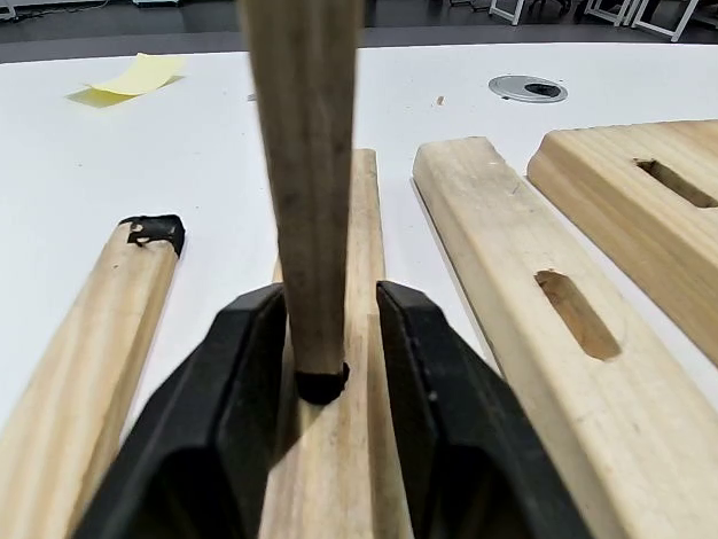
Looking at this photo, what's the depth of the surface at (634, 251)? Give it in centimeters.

Around 13.2 cm.

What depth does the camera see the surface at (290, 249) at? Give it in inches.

Around 2.5 in.

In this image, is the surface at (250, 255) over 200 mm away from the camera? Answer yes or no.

No.

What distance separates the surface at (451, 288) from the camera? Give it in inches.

Around 5.5 in.

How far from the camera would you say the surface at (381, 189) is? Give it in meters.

Around 0.187 m.

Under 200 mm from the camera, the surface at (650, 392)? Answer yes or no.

Yes.

